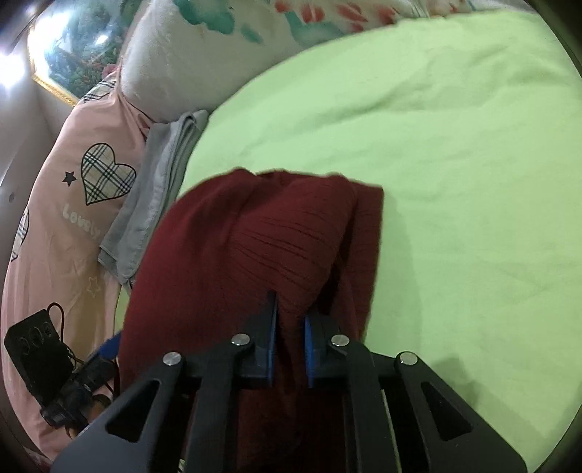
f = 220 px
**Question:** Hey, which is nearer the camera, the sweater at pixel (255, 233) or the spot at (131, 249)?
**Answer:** the sweater at pixel (255, 233)

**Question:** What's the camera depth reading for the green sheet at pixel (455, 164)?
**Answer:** ~124 mm

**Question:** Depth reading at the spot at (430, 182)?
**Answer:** ~135 mm

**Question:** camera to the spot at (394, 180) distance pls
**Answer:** ~155 mm

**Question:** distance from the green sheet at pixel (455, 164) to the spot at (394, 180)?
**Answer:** ~52 mm

